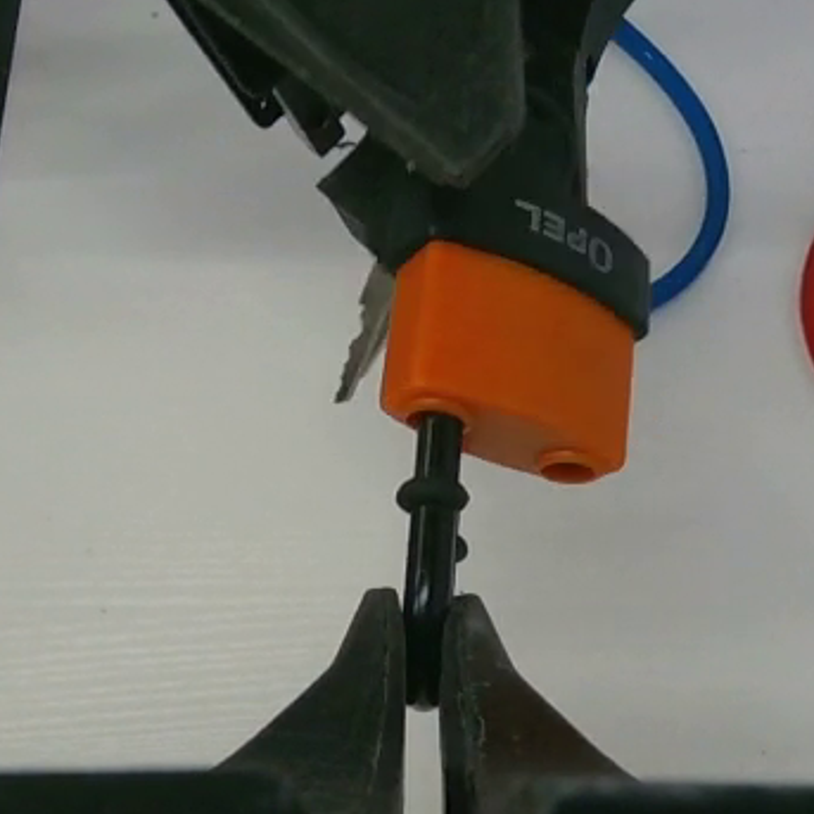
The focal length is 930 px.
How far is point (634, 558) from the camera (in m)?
0.403
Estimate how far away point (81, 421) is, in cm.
42.3
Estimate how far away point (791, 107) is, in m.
0.507
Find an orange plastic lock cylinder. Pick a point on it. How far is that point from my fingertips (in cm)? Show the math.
Where the fingertips would meet: at (429, 618), depth: about 14.9 cm
Orange plastic lock cylinder: at (501, 347), depth: about 13.9 cm
Forward = object depth - fingertip depth = 13.9 - 14.9 = -1.0 cm
Right of the fingertips: about 1.1 cm
Down from the fingertips: about -4.2 cm
Straight-line distance = sqrt(forward^2 + right^2 + down^2) = sqrt((-1.0)^2 + 1.1^2 + (-4.2)^2) = 4.5 cm
